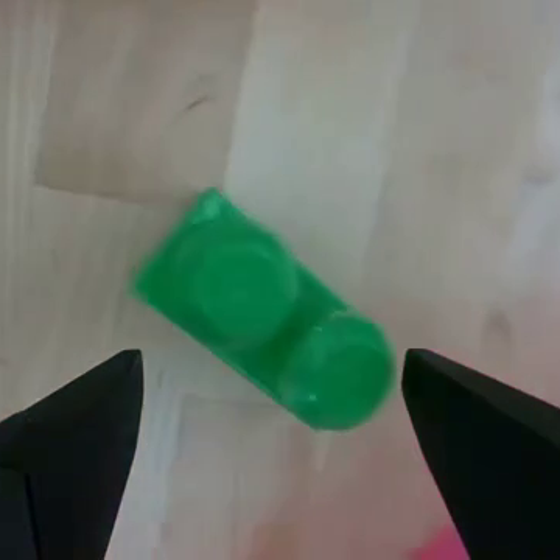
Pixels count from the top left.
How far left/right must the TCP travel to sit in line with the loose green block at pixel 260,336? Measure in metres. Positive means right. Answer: -0.003
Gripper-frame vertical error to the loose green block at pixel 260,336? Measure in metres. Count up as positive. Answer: 0.008
